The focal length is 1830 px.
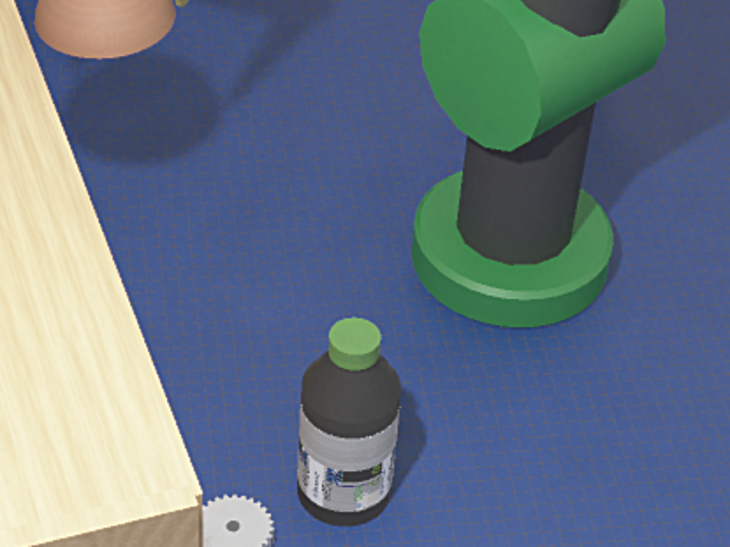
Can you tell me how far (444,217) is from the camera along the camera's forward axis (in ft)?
4.262

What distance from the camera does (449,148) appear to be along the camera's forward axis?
4.622 feet

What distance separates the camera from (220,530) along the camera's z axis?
1110 millimetres

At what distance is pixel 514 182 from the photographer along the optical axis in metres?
1.217

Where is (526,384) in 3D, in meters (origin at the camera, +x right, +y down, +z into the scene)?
(0.109, 0.075, 1.234)

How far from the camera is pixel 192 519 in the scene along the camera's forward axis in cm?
76.8

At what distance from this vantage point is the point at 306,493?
1.134 meters

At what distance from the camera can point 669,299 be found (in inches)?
51.22

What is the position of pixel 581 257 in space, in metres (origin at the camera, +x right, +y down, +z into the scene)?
(0.151, -0.011, 1.276)

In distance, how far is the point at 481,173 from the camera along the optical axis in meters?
1.230

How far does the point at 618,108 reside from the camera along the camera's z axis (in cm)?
145.6
